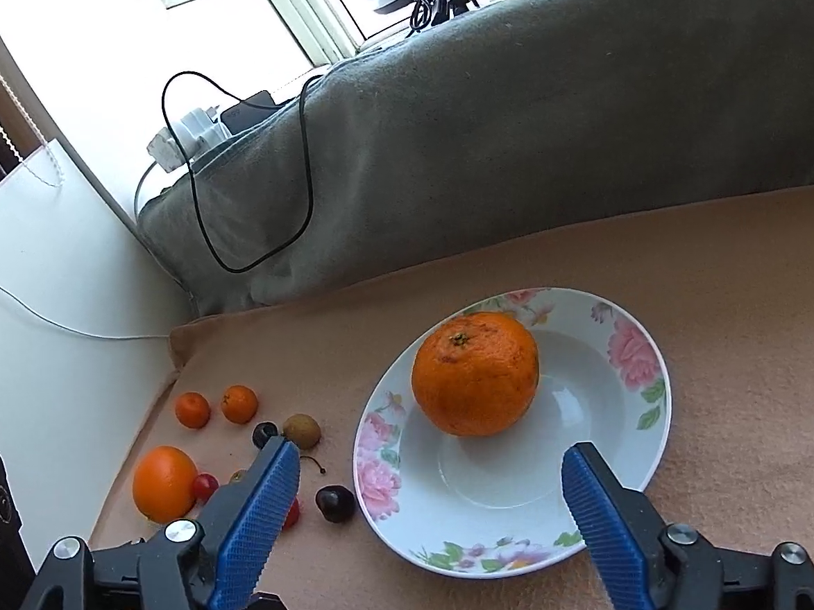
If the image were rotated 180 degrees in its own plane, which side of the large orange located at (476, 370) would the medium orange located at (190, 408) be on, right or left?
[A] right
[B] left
A

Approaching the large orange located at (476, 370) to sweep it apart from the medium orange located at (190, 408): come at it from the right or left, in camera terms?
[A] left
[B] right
A

